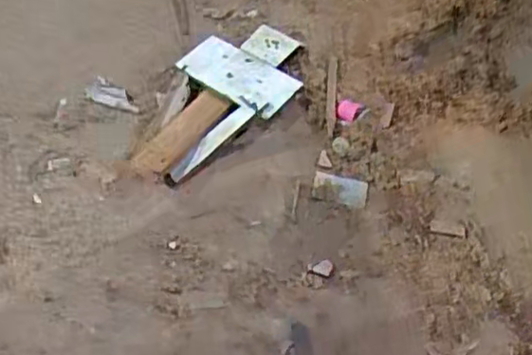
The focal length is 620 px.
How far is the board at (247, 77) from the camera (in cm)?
66.6
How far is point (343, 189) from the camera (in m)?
0.64
